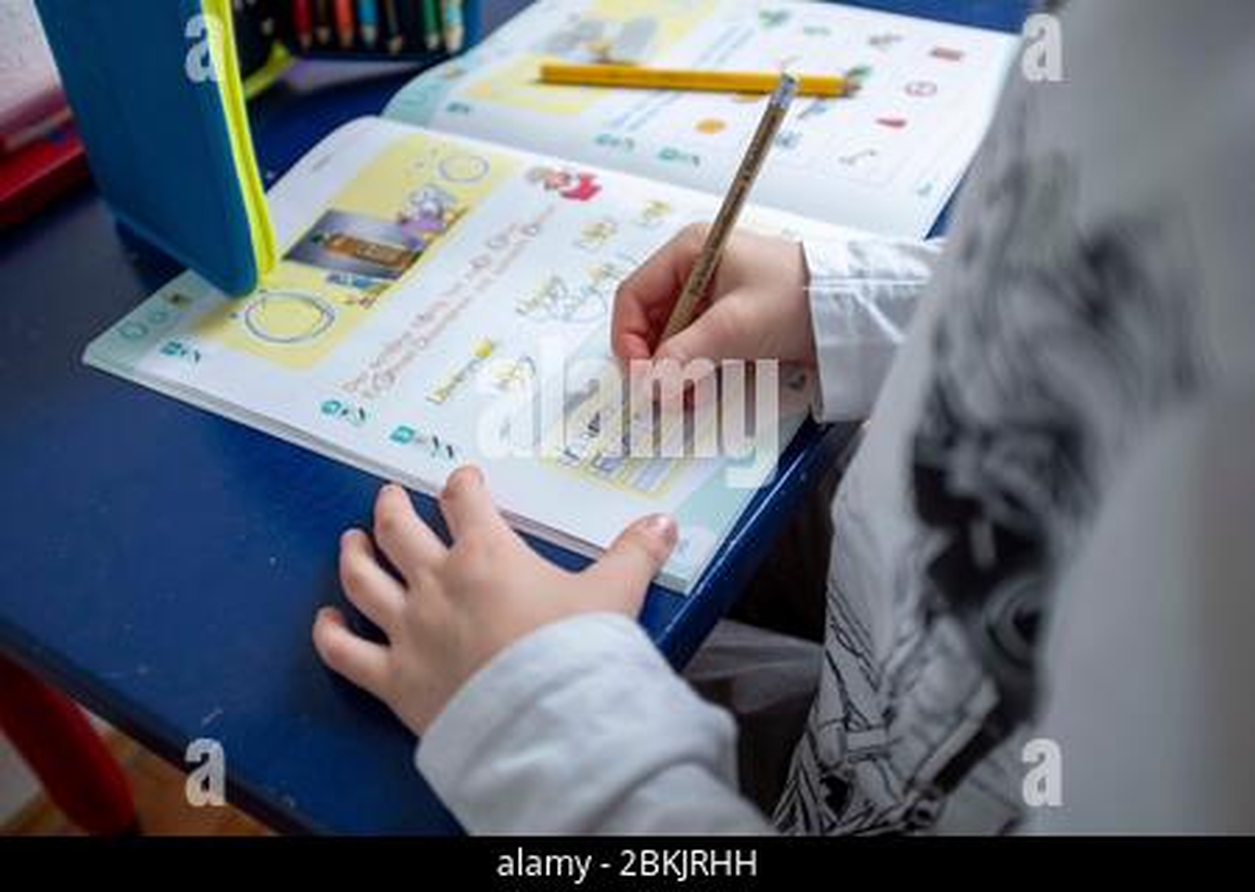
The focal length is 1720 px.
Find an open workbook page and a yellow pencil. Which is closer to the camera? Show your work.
Open workbook page: pixel (467, 335), depth ≈ 75.1 cm
Yellow pencil: pixel (684, 79), depth ≈ 90.8 cm
Compare the depths: 75.1 < 90.8
Answer: open workbook page
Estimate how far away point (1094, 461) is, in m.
0.494
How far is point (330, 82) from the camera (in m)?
0.940
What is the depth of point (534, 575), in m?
0.625
